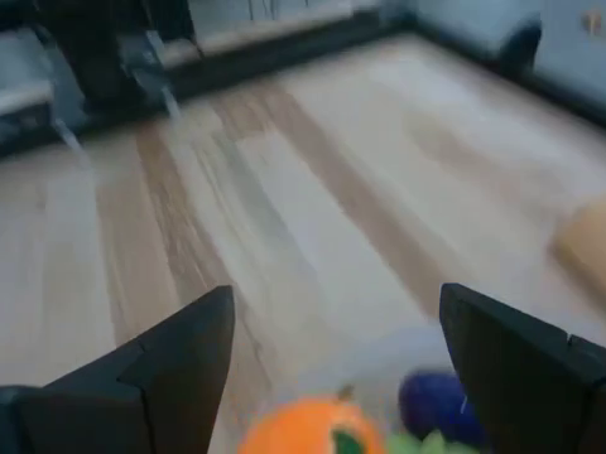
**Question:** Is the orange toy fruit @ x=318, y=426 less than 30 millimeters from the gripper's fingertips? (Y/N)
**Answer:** N

